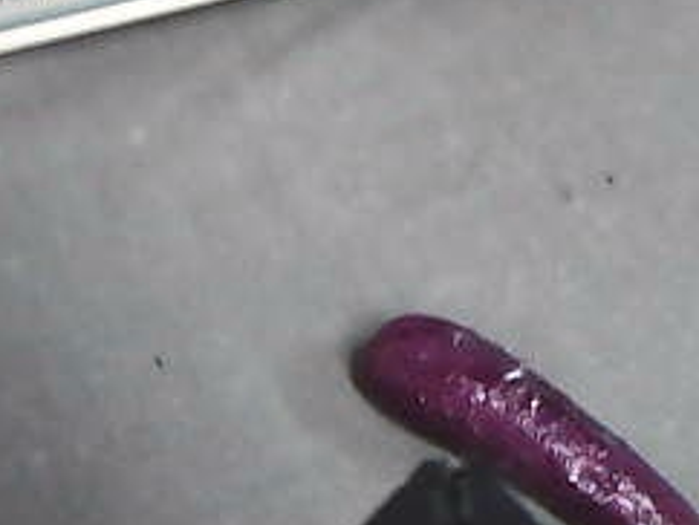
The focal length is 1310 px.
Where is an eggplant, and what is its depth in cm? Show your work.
Location: (423, 367)
Edges: (550, 508), (602, 428)
Apparent size = √((602 - 550)² + (508 - 428)²) = 95 px
Actual size ≈ 3.4 cm
Distance = focal length · actual size / apparent size = 1310 · 3.4 / 95 = 46.9 cm
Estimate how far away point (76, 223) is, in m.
0.507
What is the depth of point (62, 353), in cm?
47.5
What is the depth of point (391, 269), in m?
0.526
